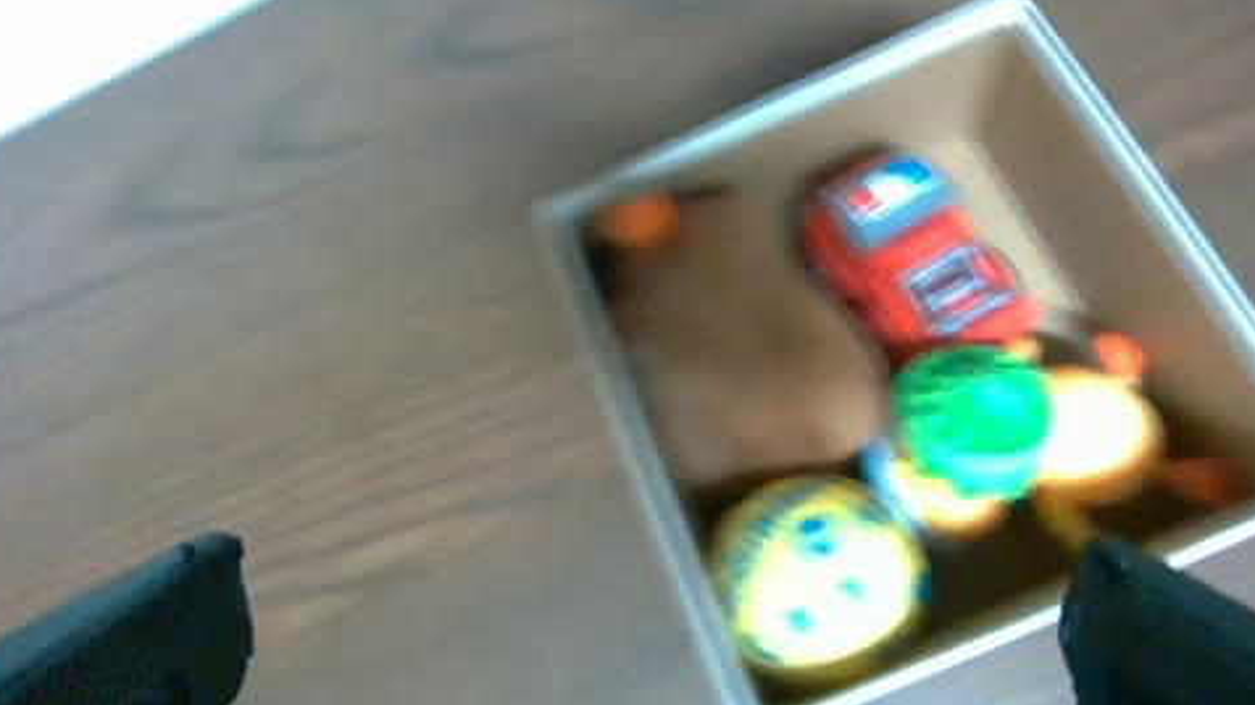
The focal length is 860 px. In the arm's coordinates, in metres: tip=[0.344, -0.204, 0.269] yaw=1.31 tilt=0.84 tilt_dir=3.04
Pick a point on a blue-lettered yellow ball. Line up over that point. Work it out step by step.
Blue-lettered yellow ball: pixel (814, 559)
Where the gripper would land: (744, 601)
Gap right in the picture ≈ 0.021 m
Gap up in the picture ≈ 0.013 m
Picture right, in the arm's axes = (cos(yaw), sin(yaw)) = (cos(1.31), sin(1.31)) = (0.258, 0.966)
Picture up, in the arm's axes = (-sin(yaw), cos(yaw)) = (-0.966, 0.258)
Move = gap right × picture right + gap up × picture up = 0.021 × (0.258, 0.966) + 0.013 × (-0.966, 0.258) = (-0.007, 0.024) m
New position = tip + move = (0.344, -0.204) + (-0.007, 0.024) = (0.337, -0.180) m
Length of the move = √((-0.007)² + 0.024²) = 0.025 m
Lined up before moving (within 0.02 m)? 0.025 ≥ 0.02, so no
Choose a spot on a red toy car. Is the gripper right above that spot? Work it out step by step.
Red toy car: pixel (903, 261)
Where the gripper would land: (744, 601)
Gap right in the picture ≈ 0.060 m
Gap up in the picture ≈ 0.115 m
Picture right, in the arm's axes = (cos(yaw), sin(yaw)) = (cos(1.31), sin(1.31)) = (0.258, 0.966)
Picture up, in the arm's axes = (-sin(yaw), cos(yaw)) = (-0.966, 0.258)
Move = gap right × picture right + gap up × picture up = 0.060 × (0.258, 0.966) + 0.115 × (-0.966, 0.258) = (-0.096, 0.088) m
New position = tip + move = (0.344, -0.204) + (-0.096, 0.088) = (0.248, -0.116) m
Length of the move = √((-0.096)² + 0.088²) = 0.130 m
Lined up (within 0.02 m)? 0.130 ≥ 0.02, so no
